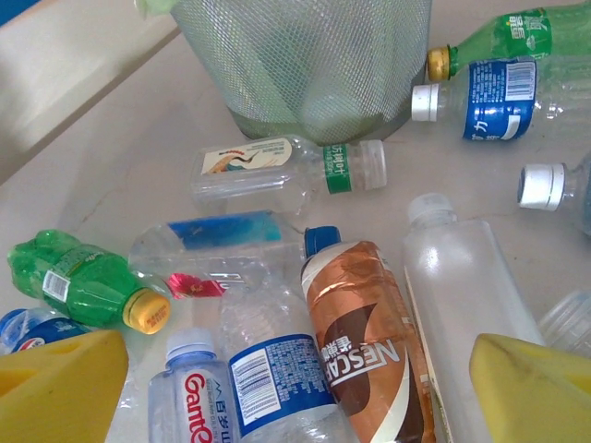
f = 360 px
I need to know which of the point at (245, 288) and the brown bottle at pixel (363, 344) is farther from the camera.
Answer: the point at (245, 288)
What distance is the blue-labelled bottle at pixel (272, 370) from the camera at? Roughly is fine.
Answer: ~20 cm
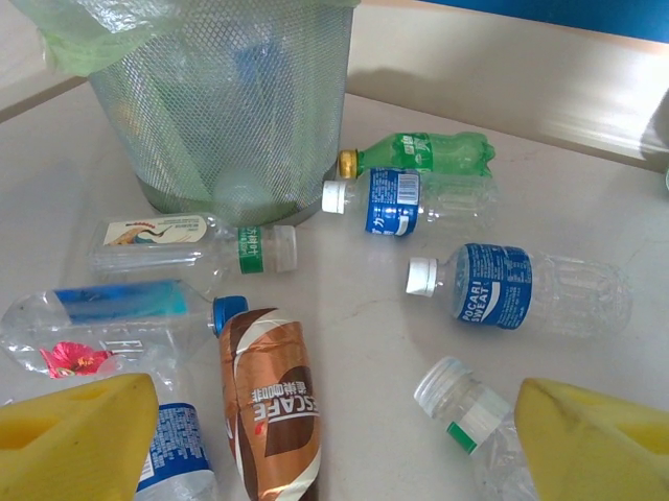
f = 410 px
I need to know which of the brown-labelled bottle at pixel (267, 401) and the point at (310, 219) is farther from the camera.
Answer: the point at (310, 219)
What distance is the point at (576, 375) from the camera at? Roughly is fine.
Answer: ~31 cm
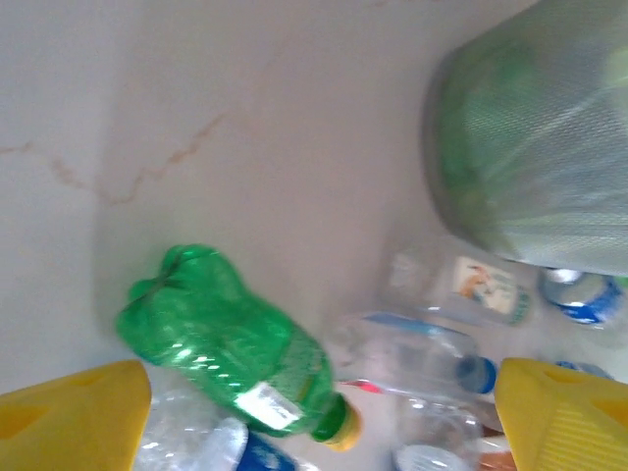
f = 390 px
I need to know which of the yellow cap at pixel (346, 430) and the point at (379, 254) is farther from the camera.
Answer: the point at (379, 254)
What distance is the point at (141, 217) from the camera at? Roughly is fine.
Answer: ~21 cm
